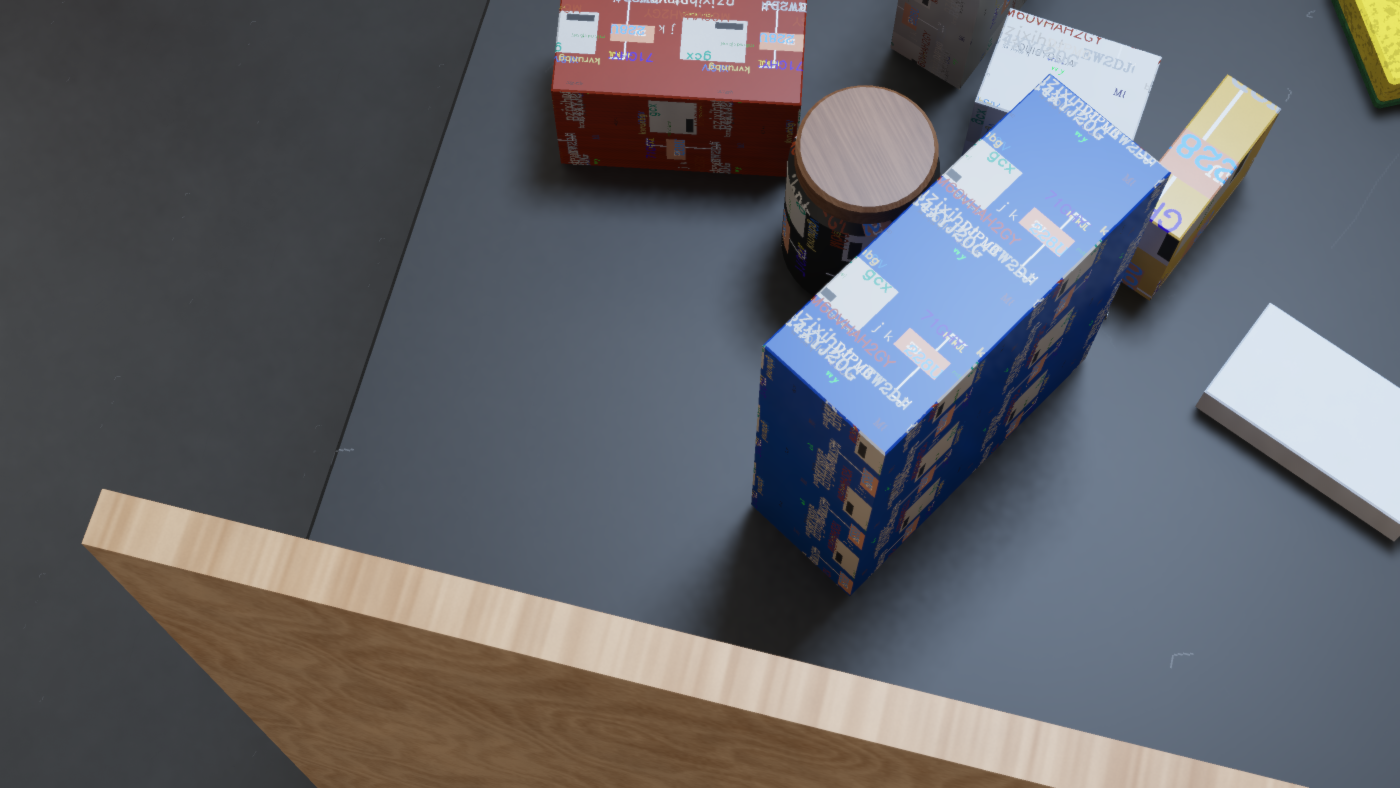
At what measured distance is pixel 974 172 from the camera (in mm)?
784

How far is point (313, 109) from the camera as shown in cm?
190.9

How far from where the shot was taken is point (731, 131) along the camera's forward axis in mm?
957

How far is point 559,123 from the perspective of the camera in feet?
3.151

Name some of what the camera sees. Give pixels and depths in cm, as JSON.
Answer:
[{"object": "box", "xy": [947, 331], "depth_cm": 76.0}]

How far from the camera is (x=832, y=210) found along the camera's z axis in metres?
0.885

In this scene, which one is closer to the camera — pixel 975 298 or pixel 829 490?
pixel 975 298

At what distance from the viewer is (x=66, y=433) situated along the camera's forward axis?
1.795 metres

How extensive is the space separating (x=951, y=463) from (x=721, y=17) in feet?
0.771

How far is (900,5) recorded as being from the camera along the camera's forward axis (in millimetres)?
983

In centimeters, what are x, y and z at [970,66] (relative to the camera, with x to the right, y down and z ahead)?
(13.2, -16.0, 100.4)

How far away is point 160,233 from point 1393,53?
119.9 centimetres

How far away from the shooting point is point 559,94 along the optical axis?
0.935m

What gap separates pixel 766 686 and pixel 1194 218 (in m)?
0.356

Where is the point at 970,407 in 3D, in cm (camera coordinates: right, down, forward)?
(10.7, 0.5, 81.1)

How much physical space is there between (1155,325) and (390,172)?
1.057 meters

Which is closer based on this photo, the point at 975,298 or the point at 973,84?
the point at 975,298

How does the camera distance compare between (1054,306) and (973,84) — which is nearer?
(1054,306)
